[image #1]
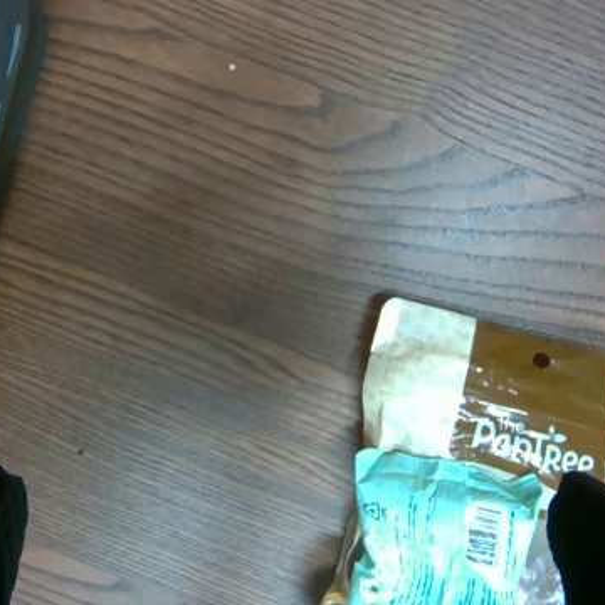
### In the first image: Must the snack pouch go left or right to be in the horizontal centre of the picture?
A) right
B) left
B

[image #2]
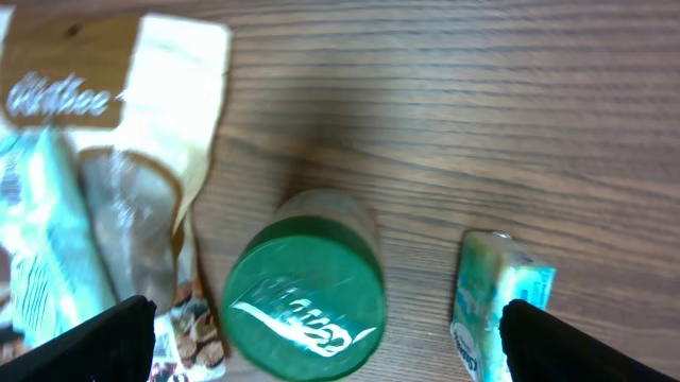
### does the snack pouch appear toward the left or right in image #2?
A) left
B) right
A

